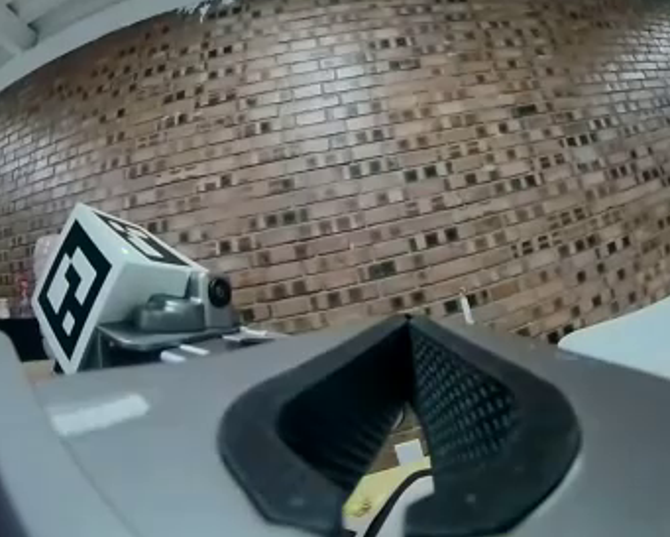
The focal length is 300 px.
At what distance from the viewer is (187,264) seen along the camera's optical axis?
0.611 feet

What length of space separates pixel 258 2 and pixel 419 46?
792 mm

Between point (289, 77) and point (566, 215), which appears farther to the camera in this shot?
point (289, 77)

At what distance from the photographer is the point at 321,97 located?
1.00 meters

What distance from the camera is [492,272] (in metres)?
0.95

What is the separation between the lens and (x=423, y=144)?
37.77 inches

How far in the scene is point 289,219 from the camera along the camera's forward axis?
103.6cm

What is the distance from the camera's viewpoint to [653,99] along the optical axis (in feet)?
2.52

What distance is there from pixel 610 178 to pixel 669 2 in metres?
1.80

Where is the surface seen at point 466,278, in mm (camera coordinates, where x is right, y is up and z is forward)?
(439, -51, 967)

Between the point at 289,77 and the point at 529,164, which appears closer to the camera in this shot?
the point at 529,164

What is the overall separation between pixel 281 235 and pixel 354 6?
3.346 ft

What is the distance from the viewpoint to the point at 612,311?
89.2cm

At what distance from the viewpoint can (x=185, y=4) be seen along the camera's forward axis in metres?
1.07

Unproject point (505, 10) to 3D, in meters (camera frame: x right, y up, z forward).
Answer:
(0.753, 1.157, 0.860)

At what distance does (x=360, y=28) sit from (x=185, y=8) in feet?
2.99

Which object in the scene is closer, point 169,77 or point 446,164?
point 446,164

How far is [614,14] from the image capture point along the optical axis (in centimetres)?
74.9

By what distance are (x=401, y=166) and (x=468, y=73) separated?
19.59 inches

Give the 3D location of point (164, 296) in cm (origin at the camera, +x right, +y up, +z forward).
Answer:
(-9.1, -1.8, 16.1)

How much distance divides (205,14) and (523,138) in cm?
155.5
